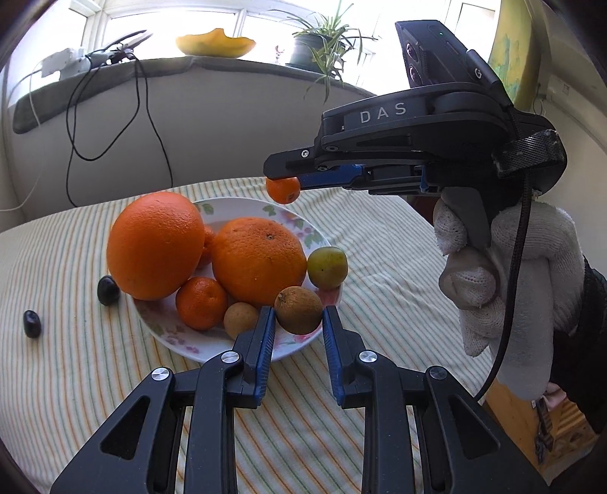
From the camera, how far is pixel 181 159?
17.04 inches

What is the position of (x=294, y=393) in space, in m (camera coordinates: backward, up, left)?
(-0.143, -0.098, 0.003)

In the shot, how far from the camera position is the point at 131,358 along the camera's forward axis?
12.7 cm

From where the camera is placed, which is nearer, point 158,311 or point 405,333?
point 158,311

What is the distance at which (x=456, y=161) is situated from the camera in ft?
0.286

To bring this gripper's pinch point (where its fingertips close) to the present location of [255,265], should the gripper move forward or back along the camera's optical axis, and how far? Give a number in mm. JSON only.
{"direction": "forward", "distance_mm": 19}

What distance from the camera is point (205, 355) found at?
12.3 cm

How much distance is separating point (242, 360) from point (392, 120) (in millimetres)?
107

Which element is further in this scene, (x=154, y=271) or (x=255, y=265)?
(x=255, y=265)

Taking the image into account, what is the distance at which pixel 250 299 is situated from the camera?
153 mm

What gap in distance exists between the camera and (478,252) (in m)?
0.090

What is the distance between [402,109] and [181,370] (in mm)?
194

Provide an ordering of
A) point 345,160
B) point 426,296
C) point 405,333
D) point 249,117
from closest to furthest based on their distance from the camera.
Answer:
1. point 345,160
2. point 405,333
3. point 426,296
4. point 249,117

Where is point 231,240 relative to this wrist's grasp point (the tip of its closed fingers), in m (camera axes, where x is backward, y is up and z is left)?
(-0.025, 0.043, 0.046)

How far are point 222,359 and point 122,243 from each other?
0.294 feet

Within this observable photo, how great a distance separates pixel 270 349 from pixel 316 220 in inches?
9.11

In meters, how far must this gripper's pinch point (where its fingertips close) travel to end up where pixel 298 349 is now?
0.028

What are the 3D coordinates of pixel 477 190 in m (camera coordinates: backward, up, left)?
(-0.086, 0.030, -0.087)

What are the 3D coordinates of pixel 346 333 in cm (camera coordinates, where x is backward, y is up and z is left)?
(-9.8, -3.6, -2.1)

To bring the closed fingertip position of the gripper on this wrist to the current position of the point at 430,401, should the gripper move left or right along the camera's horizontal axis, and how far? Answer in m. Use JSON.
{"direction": "right", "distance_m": 0.043}

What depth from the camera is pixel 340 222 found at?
0.320 m

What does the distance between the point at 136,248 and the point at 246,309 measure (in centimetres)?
7.9

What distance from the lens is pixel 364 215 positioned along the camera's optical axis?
35.5 centimetres

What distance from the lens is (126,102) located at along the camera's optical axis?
275 millimetres

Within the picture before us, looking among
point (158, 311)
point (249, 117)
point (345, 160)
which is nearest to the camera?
point (345, 160)

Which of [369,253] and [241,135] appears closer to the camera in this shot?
[369,253]

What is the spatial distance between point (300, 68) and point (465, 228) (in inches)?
20.68
